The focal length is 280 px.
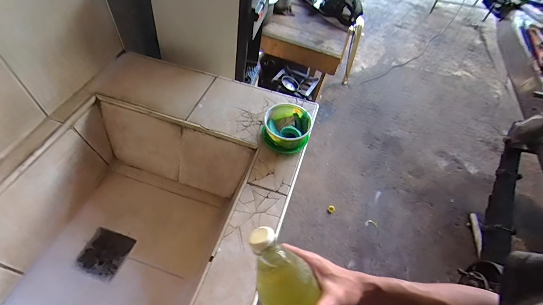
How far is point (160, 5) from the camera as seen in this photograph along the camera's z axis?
0.817 meters

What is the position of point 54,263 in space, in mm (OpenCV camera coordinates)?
(-504, 259, 638)

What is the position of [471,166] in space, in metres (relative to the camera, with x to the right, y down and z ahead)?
(1.491, 0.102, 2.057)

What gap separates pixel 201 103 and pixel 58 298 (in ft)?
1.783

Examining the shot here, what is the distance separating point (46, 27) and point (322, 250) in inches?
55.05

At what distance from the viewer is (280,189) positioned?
603 millimetres

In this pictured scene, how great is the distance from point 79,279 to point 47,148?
0.309 metres

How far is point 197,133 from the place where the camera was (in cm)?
69.9

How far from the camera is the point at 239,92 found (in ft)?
2.574

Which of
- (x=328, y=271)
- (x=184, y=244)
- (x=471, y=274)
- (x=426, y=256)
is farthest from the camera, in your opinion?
(x=426, y=256)

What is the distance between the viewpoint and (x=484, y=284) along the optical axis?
3.448 ft

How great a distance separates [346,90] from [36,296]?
90.27 inches

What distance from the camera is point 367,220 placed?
5.226 ft

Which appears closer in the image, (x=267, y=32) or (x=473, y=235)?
(x=267, y=32)

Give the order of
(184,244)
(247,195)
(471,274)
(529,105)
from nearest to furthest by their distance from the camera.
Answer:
1. (247,195)
2. (184,244)
3. (471,274)
4. (529,105)

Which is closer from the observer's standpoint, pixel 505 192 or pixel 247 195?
pixel 247 195

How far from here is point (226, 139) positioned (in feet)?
2.247

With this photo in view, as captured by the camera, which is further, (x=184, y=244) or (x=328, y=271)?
(x=184, y=244)

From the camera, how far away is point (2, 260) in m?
0.575

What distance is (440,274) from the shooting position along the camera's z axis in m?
1.505

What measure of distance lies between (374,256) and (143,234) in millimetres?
1226

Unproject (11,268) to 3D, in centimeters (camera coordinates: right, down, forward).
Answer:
(-56.3, 25.1, 59.3)

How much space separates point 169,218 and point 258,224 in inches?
12.21
